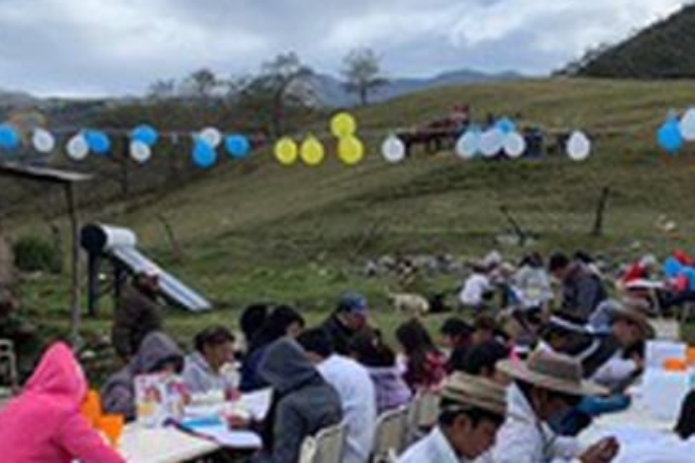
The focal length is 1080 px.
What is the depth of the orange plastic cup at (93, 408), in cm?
491.8
